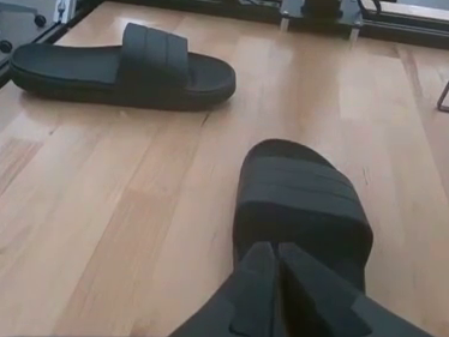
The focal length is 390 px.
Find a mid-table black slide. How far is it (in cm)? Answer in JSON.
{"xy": [145, 73], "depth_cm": 38.7}
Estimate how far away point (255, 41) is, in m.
0.560
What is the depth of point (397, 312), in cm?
26.9
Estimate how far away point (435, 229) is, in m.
0.327
